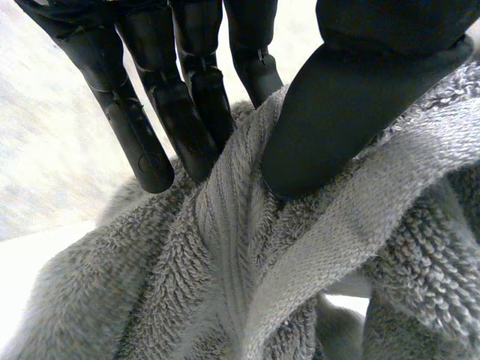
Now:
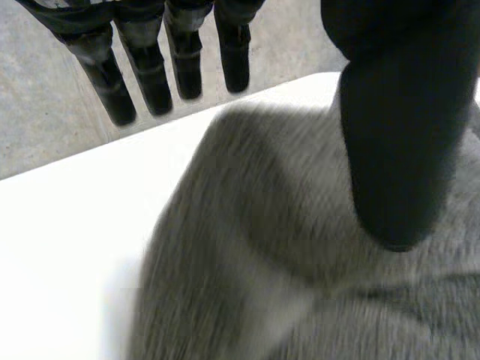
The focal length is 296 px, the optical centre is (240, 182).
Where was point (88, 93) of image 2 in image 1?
[123, 166]
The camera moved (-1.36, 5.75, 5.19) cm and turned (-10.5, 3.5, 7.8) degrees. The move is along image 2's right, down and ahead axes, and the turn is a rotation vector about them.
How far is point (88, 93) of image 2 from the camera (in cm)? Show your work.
Match in image 1: (123, 166)
Lens distortion: small
With the camera's turn undone = (123, 166) rotated by (10.5, -3.5, -7.8) degrees = (94, 128)
Parallax in y = 128 − 93 = 35 px
Pixels from centre = 128 − 182 = -54 px
Depth = (focal length × move down − pixels from centre × move ahead) / parallax = (296 × 5.75 − (-54) × 5.19) / 35 = (1702 − (-280.26)) / 35 = 1982.26 / 35 = 56.6 cm
